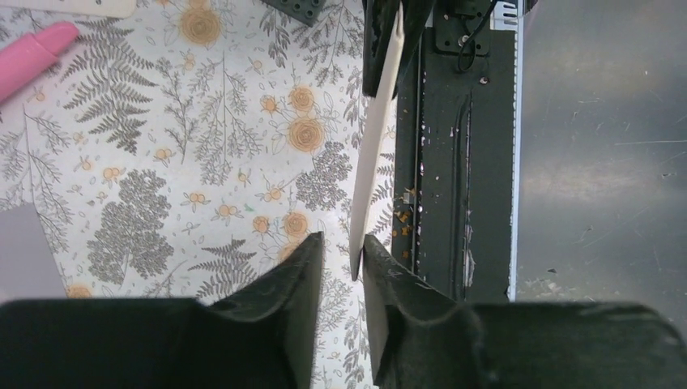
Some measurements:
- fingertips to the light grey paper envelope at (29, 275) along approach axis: 4 inches.
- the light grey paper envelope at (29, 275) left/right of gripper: Left.
